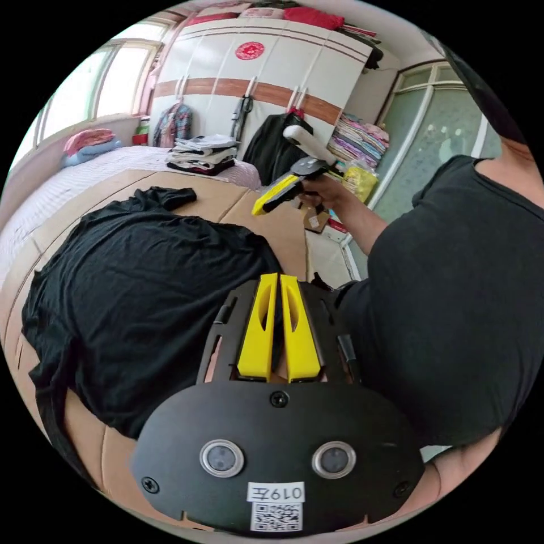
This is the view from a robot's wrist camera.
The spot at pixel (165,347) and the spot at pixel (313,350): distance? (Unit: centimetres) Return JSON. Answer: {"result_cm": 22.2}
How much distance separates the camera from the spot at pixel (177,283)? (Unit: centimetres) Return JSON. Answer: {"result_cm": 25.8}
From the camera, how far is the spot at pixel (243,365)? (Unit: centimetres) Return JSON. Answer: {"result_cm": 6.3}
